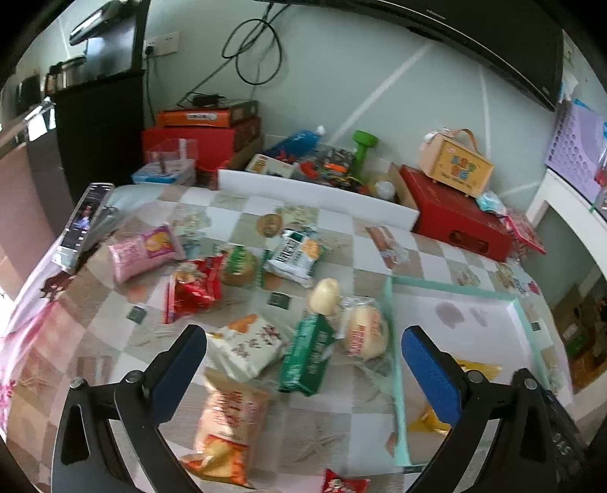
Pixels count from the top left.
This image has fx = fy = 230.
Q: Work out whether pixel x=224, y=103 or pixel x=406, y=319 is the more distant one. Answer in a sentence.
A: I'd go with pixel x=224, y=103.
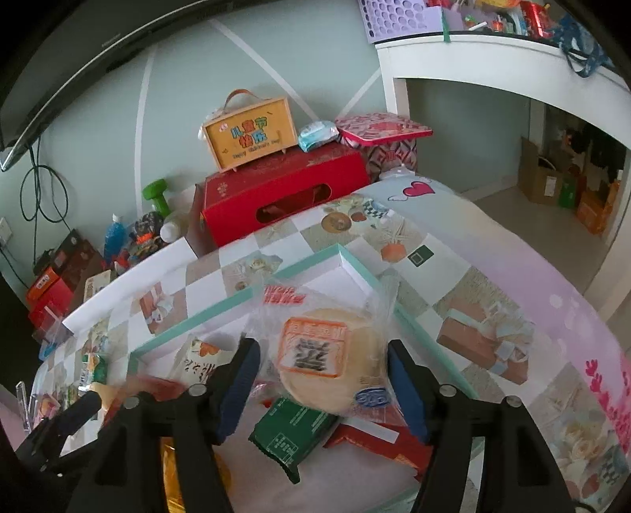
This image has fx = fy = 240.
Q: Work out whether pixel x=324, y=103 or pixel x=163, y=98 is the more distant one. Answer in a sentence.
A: I'd go with pixel x=324, y=103.
